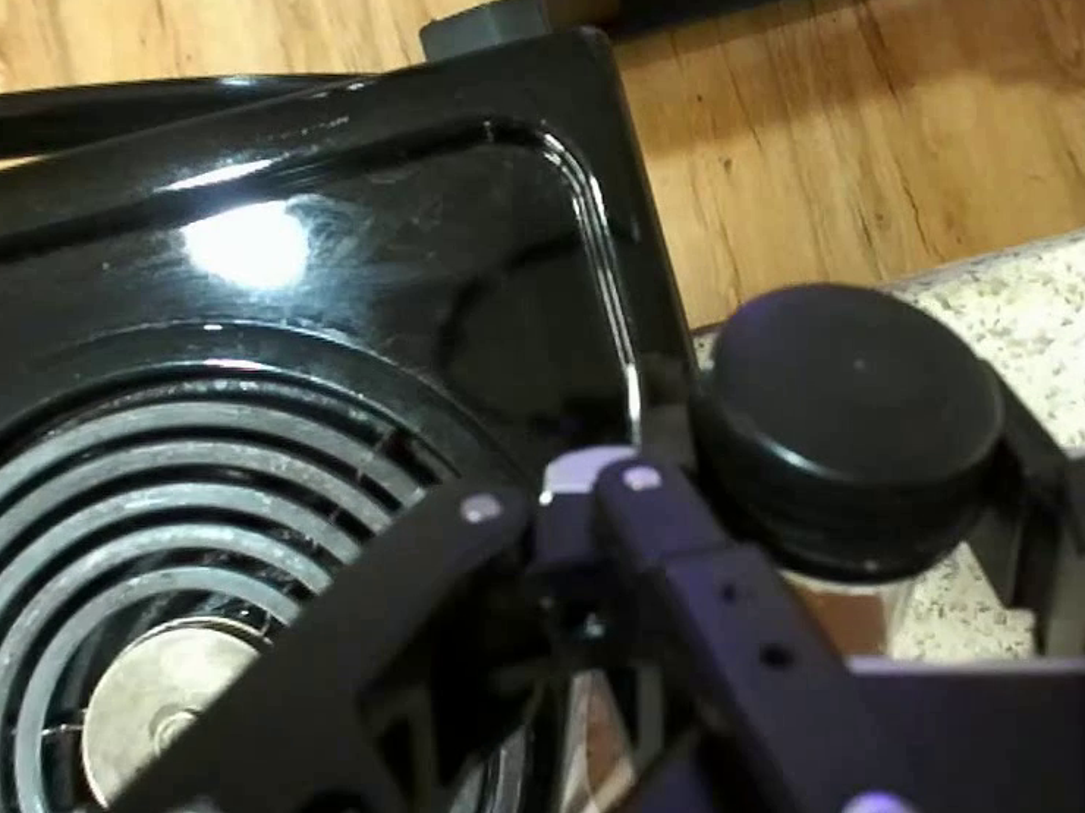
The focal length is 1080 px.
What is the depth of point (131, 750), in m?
0.299
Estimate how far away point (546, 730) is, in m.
0.303
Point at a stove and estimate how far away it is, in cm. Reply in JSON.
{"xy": [81, 383], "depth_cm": 31.9}
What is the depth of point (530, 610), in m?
0.116
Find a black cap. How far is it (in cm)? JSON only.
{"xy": [849, 402], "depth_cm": 14.3}
